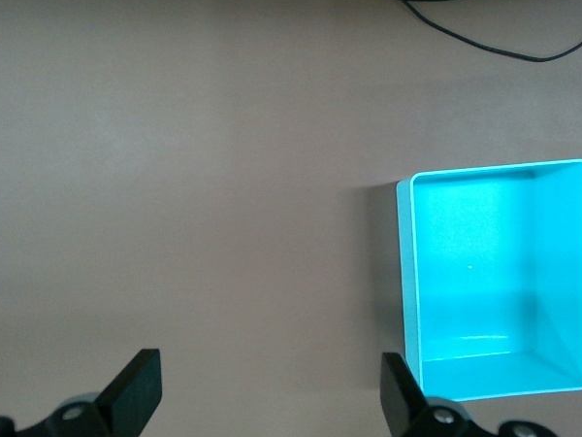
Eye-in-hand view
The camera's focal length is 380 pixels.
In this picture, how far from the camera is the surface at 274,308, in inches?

I'd say 23.6 in.

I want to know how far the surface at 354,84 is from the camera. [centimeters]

Somewhere near 56.8 cm.

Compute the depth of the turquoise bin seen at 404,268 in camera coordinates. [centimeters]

It's about 56.2 cm away.

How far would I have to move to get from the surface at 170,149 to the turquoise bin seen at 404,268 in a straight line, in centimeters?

I get 40.0 cm.

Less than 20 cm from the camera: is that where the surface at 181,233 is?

nope

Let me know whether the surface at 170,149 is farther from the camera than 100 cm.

nope

